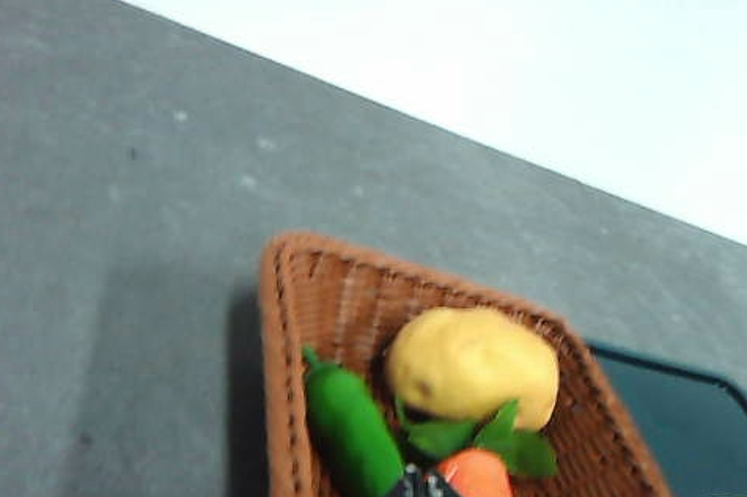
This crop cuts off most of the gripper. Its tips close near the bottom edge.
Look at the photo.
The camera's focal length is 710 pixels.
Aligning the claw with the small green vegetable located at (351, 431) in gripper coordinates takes 1.2 inches to the left and 2.6 inches down.
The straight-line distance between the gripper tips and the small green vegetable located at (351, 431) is 6.8 inches.
